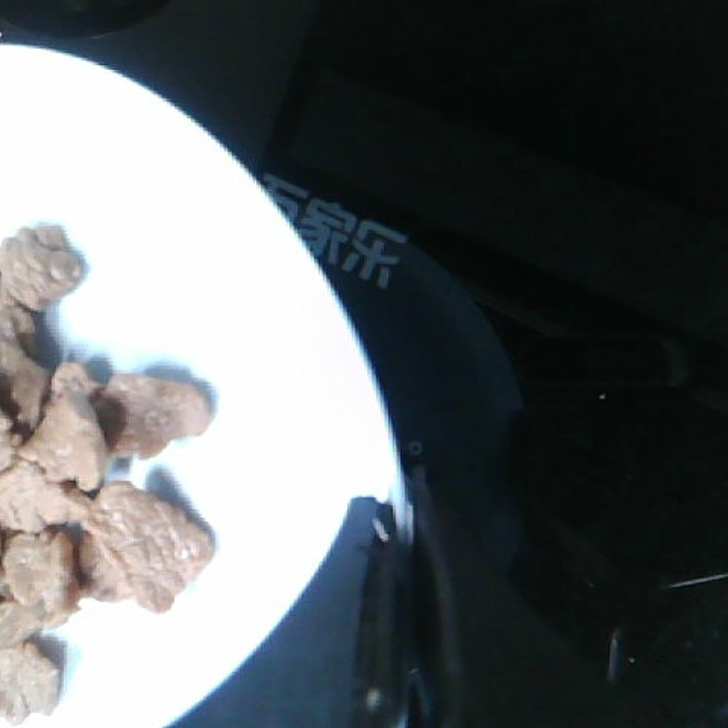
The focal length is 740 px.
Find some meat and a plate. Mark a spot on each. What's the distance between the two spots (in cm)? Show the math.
Meat: at (31, 455), depth ≈ 14.8 cm
Plate: at (213, 273), depth ≈ 13.5 cm
Gap in the image plane ≈ 5.2 cm
Depth gap = 14.8 − 13.5 = 1.3 cm
Total distance = √(gap in the image plane² + depth gap²) = √(5.2² + 1.3²) = 5.4 cm
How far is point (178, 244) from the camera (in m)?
0.137
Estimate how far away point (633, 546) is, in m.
0.169
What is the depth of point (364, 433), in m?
0.118
